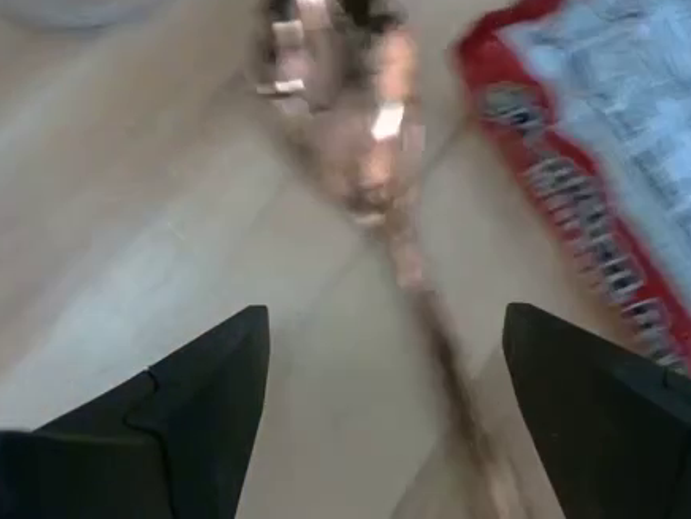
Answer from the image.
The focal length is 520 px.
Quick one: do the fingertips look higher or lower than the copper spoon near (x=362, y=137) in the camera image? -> lower
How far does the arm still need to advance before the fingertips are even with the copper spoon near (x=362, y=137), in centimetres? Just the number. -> 3.1
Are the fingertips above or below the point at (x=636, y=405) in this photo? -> above
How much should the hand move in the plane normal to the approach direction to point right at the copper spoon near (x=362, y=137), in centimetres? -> left 0.7 / up 3.5
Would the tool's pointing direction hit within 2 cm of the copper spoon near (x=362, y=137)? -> no
